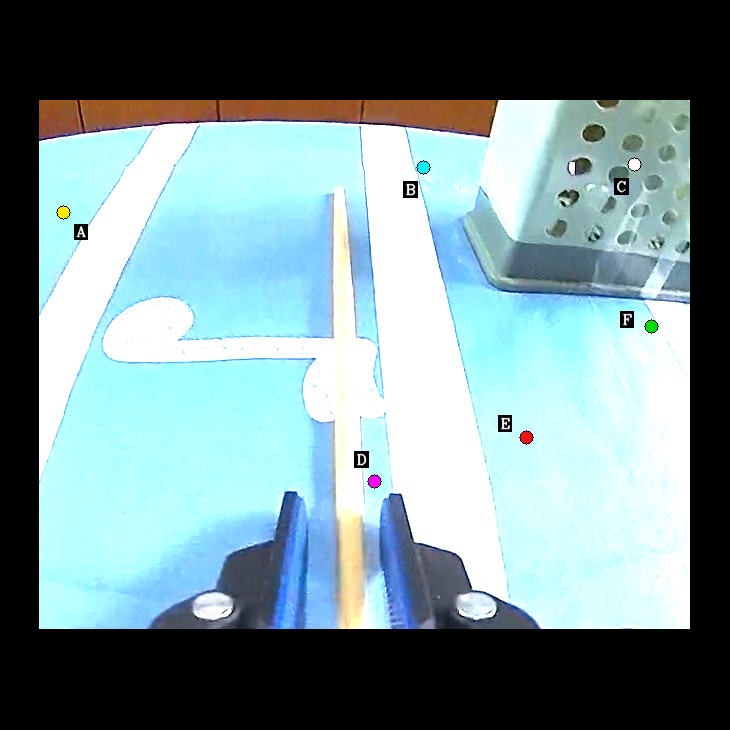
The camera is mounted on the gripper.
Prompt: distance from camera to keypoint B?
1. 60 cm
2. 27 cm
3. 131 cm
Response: 2

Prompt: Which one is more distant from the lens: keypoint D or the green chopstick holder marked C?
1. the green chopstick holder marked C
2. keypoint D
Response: 1

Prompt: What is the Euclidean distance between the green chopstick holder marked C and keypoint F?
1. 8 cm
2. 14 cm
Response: 1

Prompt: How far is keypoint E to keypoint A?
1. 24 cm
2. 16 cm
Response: 1

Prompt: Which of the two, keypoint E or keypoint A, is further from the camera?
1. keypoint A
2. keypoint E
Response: 1

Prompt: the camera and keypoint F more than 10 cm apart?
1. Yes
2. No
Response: 1

